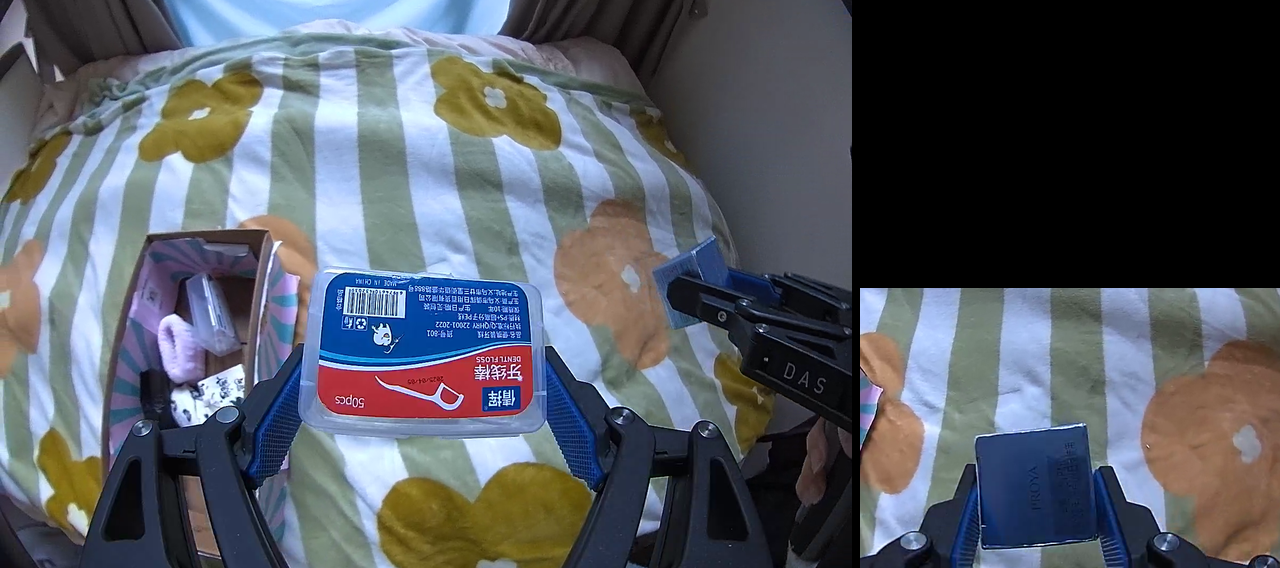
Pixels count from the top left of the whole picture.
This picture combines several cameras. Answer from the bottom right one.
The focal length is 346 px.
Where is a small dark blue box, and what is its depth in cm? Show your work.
Pixel: (1036, 492)
Edges: (1029, 431), (1040, 547)
Span in the image = √((1040 − 1029)² + (547 − 431)²) = 117 px
Physical span ≈ 4.0 cm
Depth = focal length × physical span / span in the image = 346 × 4.0 / 117 = 11.8 cm
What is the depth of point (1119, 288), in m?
0.45
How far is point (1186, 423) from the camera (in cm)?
39.7
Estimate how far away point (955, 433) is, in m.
0.42
